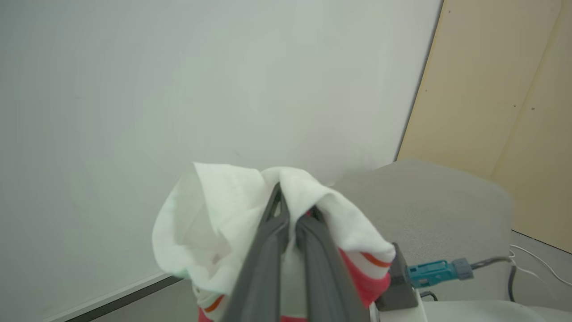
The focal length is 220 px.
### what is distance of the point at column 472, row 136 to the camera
114.7 centimetres.

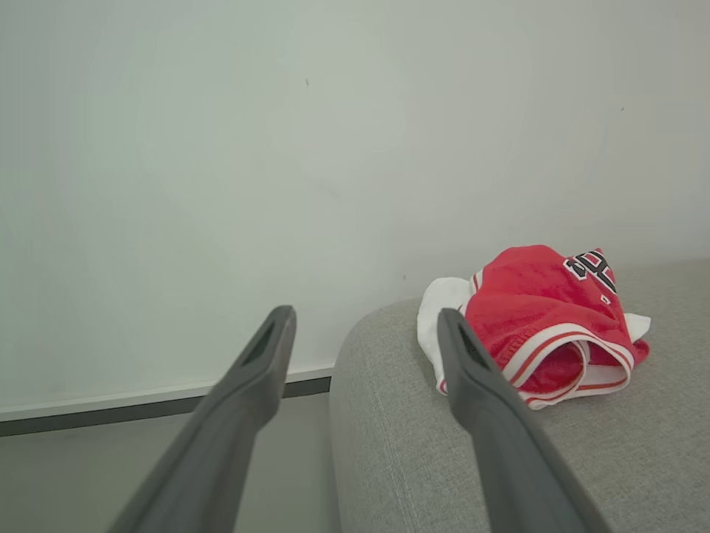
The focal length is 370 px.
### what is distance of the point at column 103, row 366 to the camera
67.2 centimetres.

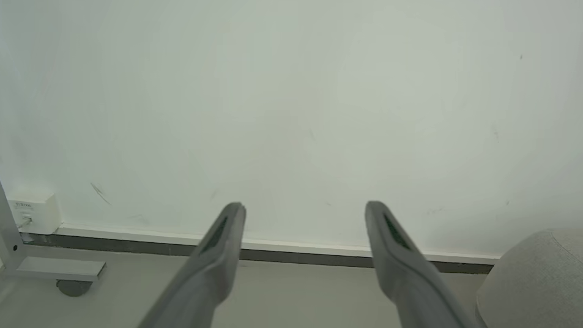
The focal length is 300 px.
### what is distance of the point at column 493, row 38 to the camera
58.3 centimetres.

